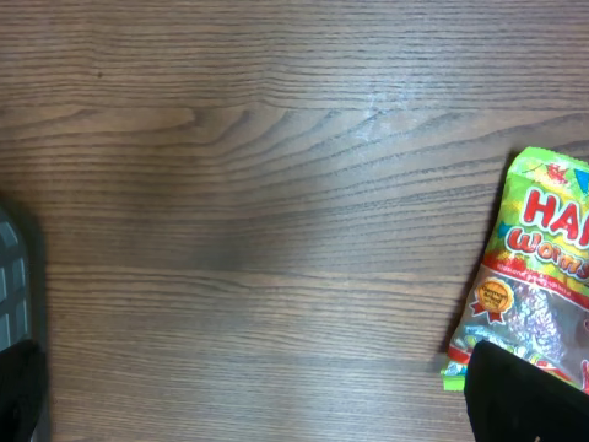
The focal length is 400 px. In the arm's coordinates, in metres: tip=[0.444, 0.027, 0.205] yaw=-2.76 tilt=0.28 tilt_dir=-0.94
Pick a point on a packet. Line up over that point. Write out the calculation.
Packet: at (561, 263)
Where the gripper would land: (268, 216)
Gap right in the image: about 0.200 m
Gap up in the image: about -0.022 m
Image right, in the arm's axes = (cos(yaw), sin(yaw)) = (cos(-2.76), sin(-2.76)) = (-0.928, -0.372)
Image up, in the arm's axes = (-sin(yaw), cos(yaw)) = (0.372, -0.928)
Move = gap right * image right + gap up * image up = 0.200 * (-0.928, -0.372) + (-0.022) * (0.372, -0.928) = (-0.194, -0.054) m
Goal = tip + move = (0.444, 0.027) + (-0.194, -0.054) = (0.250, -0.027) m
Length of the move = sqrt((-0.194)^2 + (-0.054)^2) = 0.201 m
Lined up to begin with (within 0.02 m)? 0.201 >= 0.02, so no
